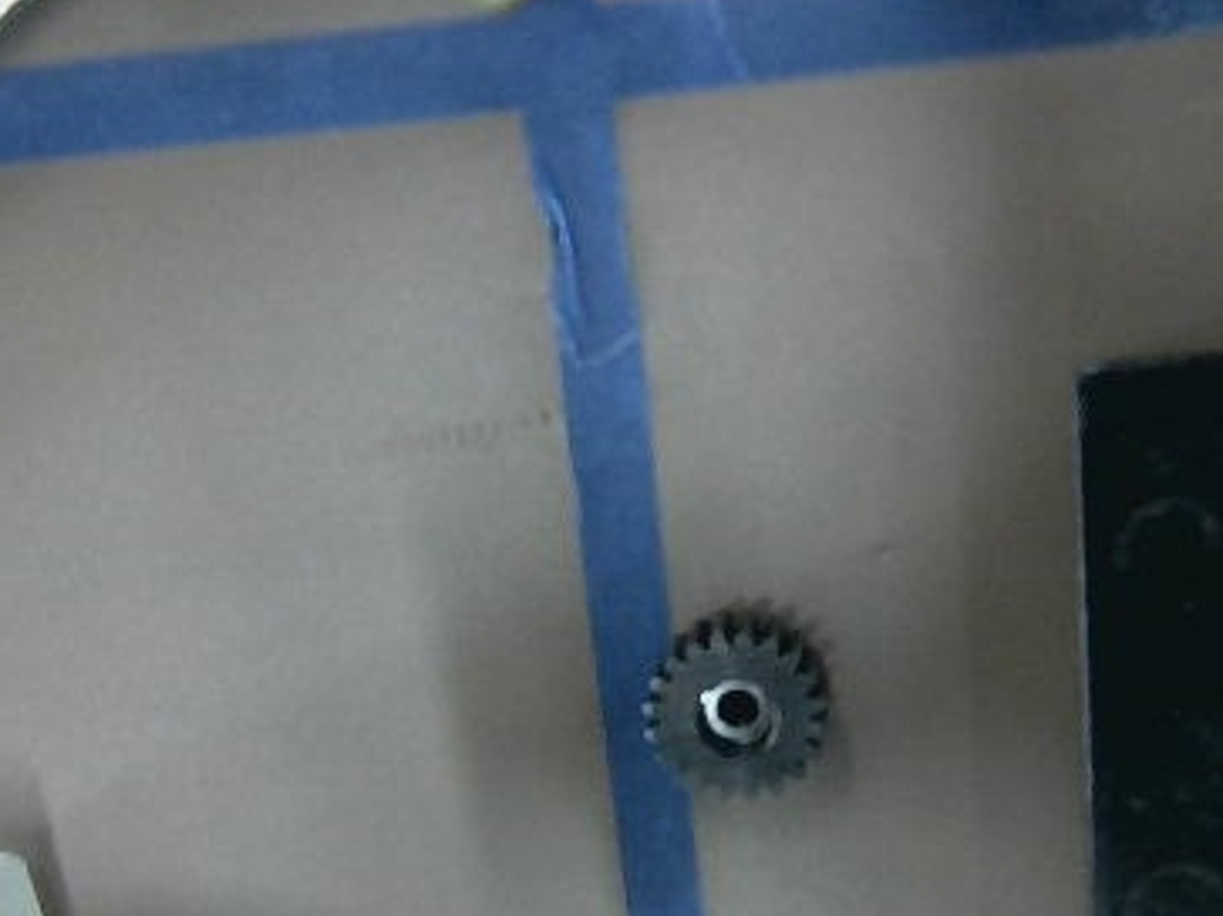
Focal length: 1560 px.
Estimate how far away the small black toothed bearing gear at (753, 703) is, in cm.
18.9
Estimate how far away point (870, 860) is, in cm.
20.0
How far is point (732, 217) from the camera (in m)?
0.178
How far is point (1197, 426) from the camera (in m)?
0.173
